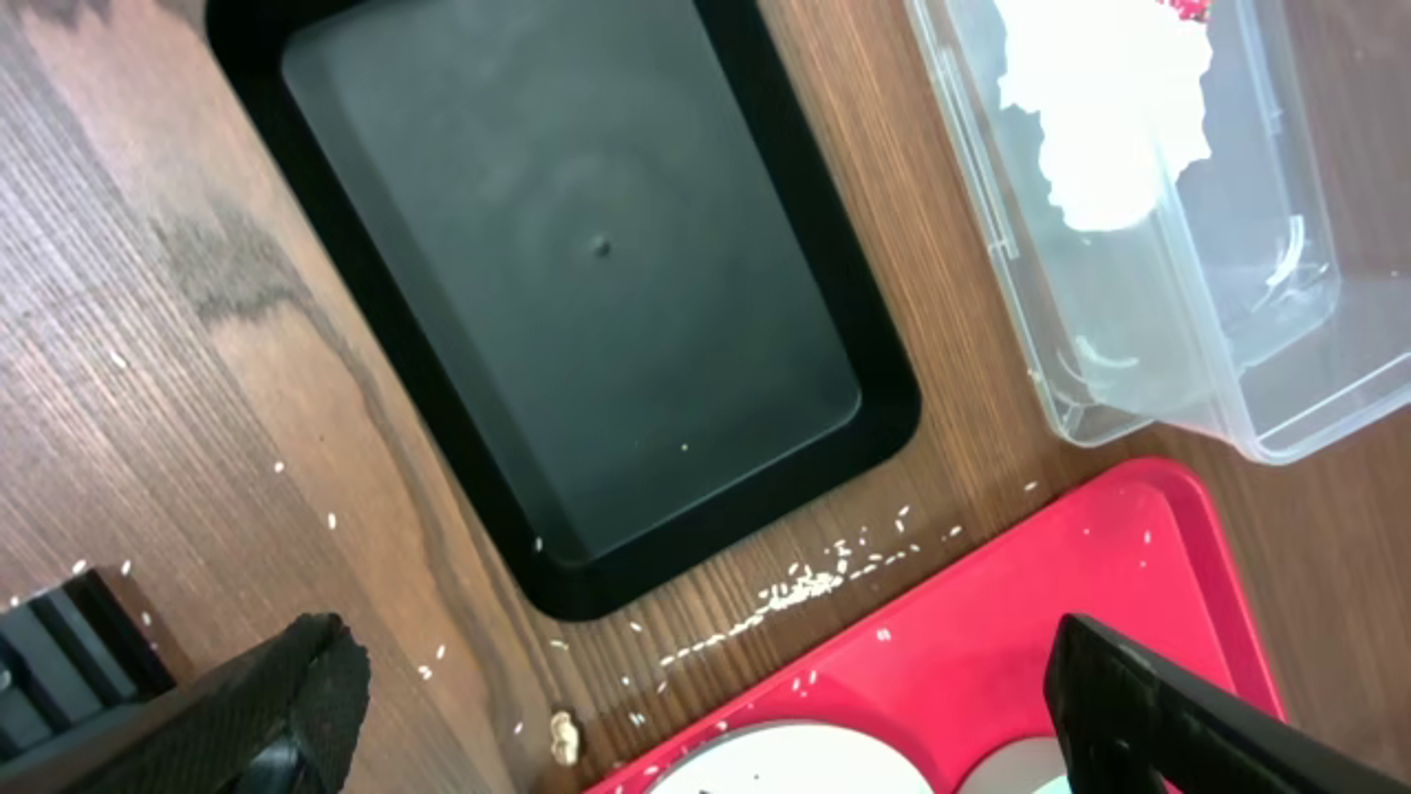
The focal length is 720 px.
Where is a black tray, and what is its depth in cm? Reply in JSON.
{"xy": [545, 153], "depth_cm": 30.2}
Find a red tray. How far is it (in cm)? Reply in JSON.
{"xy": [929, 676], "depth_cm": 37.4}
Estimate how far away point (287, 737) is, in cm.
8.0
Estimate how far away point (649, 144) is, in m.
0.311
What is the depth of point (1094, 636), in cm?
8.5
